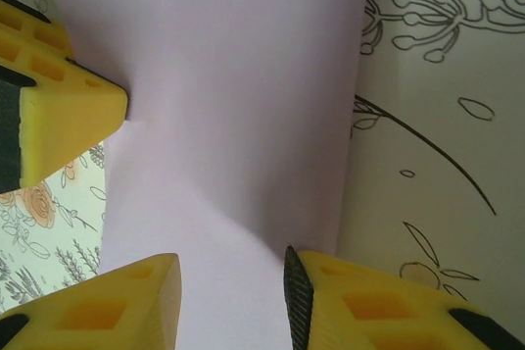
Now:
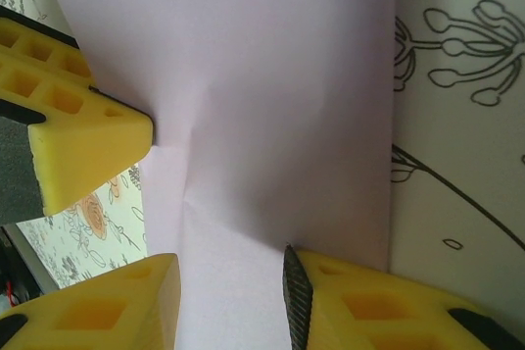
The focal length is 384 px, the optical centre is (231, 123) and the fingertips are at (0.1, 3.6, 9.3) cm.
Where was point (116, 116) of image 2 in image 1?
[97, 86]
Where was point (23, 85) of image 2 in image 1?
[6, 51]
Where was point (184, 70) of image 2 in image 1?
[163, 48]
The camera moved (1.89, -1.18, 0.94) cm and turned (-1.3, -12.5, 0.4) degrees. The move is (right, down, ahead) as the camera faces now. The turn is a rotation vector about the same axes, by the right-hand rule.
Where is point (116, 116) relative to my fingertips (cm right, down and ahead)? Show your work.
Match in image 1: (97, 86)
Lens distortion: small
Without the rotation = (97, 86) rotated by (1.3, 12.5, -0.4) degrees = (185, 80)
Shift in x = 185 − 116 = 69 px
Pixels from centre = 185 − 231 = -46 px
Depth = (focal length × move right − pixels from centre × move ahead) / shift = (384 × 1.89 − (-46) × 0.94) / 69 = (725.76 − (-43.24)) / 69 = 769 / 69 = 11.1 cm
Right of the camera = (x − centre x) × depth / focal length = (116 − 231) × 11.1 / 384 = -3.3 cm
Down from the camera = (y − centre y) × depth / focal length = (116 − 123) × 11.1 / 384 = -0.2 cm
Offset = (right, down, depth) − fingertips = (-3.3, -0.2, 11.1) − (0.1, 3.6, 9.3) = (-3.4, -3.8, 1.8) cm
Between the fingers? no
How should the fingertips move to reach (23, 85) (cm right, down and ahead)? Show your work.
Match in image 1: (6, 51)
Lens distortion: small
Without the rotation = (6, 51) rotated by (1.3, 12.5, -0.4) degrees = (106, 50)
Shift in x = 106 − 23 = 83 px
Pixels from centre = 106 − 231 = -125 px
Depth = (focal length × move right − pixels from centre × move ahead) / shift = (384 × 1.89 − (-125) × 0.94) / 83 = (725.76 − (-117.5)) / 83 = 843.26 / 83 = 10.2 cm
Right of the camera = (x − centre x) × depth / focal length = (23 − 231) × 10.2 / 384 = -5.5 cm
Down from the camera = (y − centre y) × depth / focal length = (85 − 123) × 10.2 / 384 = -1.0 cm
Offset = (right, down, depth) − fingertips = (-5.5, -1.0, 10.2) − (0.1, 3.6, 9.3) = (-5.6, -4.6, 0.9) cm
Between the fingers? no
